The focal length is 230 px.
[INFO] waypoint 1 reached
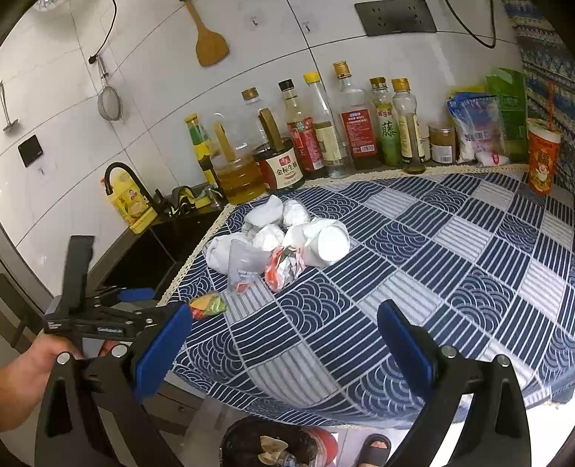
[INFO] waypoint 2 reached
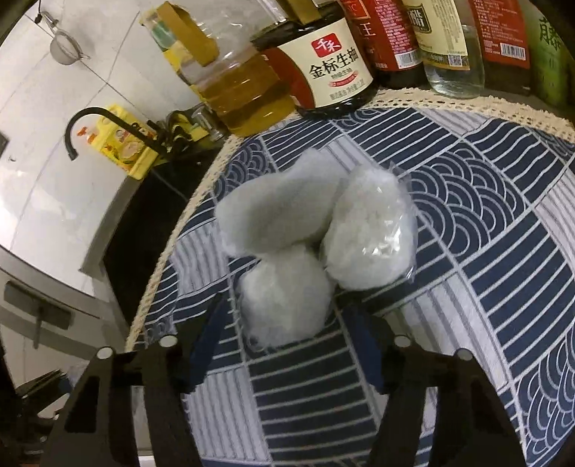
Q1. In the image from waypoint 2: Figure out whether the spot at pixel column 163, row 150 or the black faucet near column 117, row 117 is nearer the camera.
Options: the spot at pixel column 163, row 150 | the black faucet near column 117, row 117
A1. the black faucet near column 117, row 117

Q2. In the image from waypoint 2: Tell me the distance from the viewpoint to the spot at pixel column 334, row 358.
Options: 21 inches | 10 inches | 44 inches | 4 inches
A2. 4 inches

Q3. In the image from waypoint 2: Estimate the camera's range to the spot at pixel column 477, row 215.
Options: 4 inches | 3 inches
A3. 4 inches

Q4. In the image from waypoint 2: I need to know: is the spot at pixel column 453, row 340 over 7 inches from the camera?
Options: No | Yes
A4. No

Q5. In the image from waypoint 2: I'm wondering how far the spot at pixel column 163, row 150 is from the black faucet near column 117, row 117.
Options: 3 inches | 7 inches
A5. 7 inches

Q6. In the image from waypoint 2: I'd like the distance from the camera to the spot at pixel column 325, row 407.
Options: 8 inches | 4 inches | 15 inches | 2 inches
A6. 4 inches

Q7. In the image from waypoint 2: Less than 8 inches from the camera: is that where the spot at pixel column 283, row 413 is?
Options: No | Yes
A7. Yes

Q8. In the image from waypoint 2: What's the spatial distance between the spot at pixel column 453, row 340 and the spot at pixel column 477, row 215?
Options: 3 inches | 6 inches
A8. 3 inches

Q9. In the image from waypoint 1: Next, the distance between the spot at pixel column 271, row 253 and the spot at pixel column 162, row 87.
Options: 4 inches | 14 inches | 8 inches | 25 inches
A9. 25 inches

